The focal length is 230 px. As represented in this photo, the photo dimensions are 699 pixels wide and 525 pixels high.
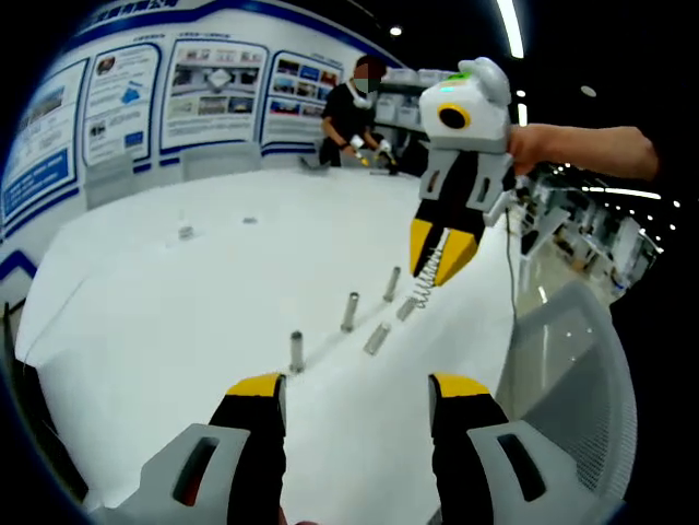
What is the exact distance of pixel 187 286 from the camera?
11.61 inches

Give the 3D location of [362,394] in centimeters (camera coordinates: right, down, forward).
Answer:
(0.9, 13.4, 22.1)

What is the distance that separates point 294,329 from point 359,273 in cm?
17.5

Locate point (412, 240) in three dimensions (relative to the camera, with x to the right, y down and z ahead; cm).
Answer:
(5.0, -2.4, 19.2)

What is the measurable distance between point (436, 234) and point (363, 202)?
647 millimetres

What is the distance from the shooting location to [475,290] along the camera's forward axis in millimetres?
439

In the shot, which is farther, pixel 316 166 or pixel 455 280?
pixel 316 166

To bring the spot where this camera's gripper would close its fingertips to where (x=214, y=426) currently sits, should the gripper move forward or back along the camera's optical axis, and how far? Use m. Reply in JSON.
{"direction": "back", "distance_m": 0.061}

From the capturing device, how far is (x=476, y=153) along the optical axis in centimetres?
16.9

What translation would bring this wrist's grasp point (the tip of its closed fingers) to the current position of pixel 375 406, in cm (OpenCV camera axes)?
(1.9, 8.6, 9.5)

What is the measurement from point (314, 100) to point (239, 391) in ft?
9.24

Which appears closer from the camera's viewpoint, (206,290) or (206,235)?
(206,290)

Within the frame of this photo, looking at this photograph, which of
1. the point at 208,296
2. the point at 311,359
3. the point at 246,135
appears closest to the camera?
the point at 311,359

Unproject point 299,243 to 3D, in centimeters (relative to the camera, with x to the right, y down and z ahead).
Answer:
(-11.1, -5.1, 46.9)

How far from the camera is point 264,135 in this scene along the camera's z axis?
6.369ft

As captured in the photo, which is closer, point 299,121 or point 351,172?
point 351,172

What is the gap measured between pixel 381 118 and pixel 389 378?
297.7 cm

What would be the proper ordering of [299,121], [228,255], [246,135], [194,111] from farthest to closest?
[299,121]
[246,135]
[194,111]
[228,255]

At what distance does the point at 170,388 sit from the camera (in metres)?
0.16

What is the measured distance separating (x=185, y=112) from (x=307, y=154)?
153.0 centimetres

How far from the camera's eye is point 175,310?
9.86 inches

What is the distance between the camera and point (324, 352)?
0.26 meters

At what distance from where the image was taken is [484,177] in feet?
0.53

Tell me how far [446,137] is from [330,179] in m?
0.96

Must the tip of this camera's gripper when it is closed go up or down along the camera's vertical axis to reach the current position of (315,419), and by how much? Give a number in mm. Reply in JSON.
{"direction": "down", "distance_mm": 88}

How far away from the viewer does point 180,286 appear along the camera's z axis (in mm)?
291

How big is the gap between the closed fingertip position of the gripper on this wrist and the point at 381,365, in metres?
0.16
